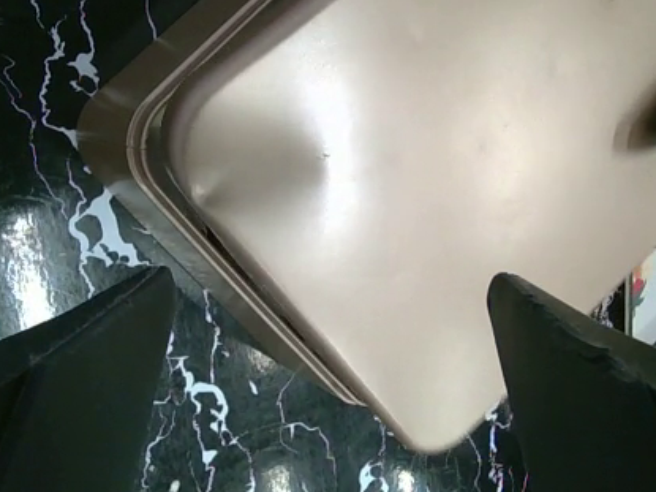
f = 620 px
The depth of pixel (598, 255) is 24.8 cm.
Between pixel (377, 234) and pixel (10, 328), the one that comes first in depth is pixel (377, 234).
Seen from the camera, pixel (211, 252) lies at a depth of 22.5 cm.
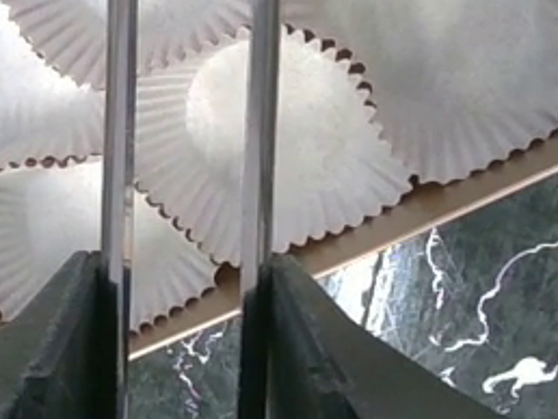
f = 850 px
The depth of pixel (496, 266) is 27.2 cm.
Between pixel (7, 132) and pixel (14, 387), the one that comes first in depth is pixel (14, 387).
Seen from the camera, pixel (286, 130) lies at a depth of 23.1 cm.
